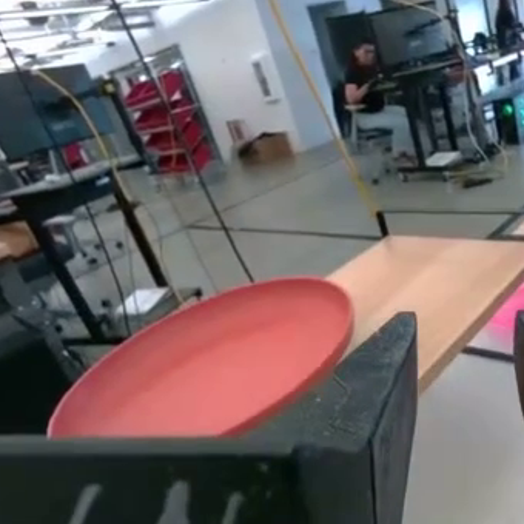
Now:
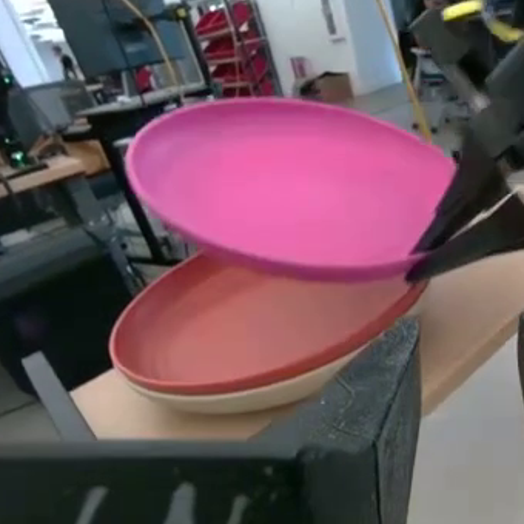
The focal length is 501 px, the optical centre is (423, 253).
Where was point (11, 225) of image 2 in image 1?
out of view
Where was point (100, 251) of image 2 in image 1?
[33, 337]
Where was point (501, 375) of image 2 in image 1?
[440, 419]
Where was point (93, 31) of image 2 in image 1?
[15, 112]
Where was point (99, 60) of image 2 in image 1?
[23, 141]
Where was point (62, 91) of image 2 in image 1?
out of view
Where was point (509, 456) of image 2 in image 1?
[450, 497]
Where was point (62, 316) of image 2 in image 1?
out of view
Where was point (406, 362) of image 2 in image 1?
on the gripper
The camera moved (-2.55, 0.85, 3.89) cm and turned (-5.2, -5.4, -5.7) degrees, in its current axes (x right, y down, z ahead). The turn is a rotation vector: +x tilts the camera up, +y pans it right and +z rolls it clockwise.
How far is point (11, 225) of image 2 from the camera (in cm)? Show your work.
Match in image 1: out of view, so can't triangulate
Depth ≈ 241.3 cm
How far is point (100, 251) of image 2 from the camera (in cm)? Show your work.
Match in image 1: (33, 337)
Lens distortion: too large to triangulate
Depth ≈ 216.5 cm
